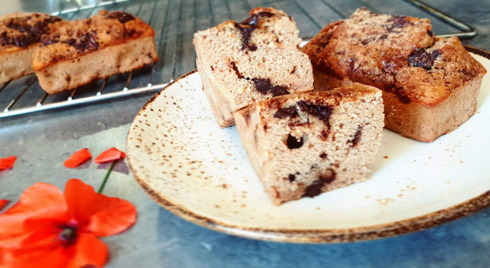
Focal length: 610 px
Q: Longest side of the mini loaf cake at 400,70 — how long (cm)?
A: 9.0
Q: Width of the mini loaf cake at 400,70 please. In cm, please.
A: 5.9
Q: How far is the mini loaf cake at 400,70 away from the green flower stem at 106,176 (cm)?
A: 16.3
